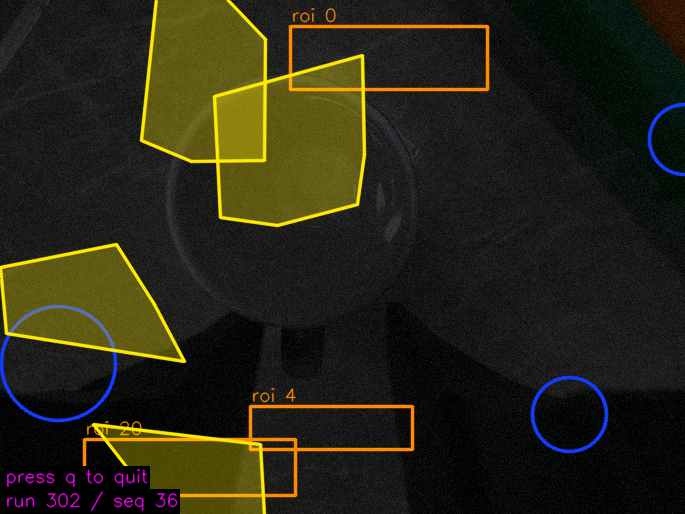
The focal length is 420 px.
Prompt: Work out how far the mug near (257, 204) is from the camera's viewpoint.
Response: Looking through the camera, the mug near (257, 204) is about 13.0 cm away.

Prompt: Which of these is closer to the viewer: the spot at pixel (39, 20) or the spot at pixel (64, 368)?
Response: Between the spot at pixel (64, 368) and the spot at pixel (39, 20), the nearer to the camera turns out to be the spot at pixel (39, 20).

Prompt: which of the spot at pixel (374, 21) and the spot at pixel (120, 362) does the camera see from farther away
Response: Of the spot at pixel (374, 21) and the spot at pixel (120, 362), the one farther from the camera is the spot at pixel (120, 362).

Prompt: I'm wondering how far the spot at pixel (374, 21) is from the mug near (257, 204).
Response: Going straight from the mug near (257, 204) to the spot at pixel (374, 21) covers 11.0 cm.

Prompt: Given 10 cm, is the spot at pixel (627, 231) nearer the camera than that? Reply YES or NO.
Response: NO

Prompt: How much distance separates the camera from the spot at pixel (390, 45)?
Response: In camera coordinates, the spot at pixel (390, 45) has a depth of 18.5 cm.

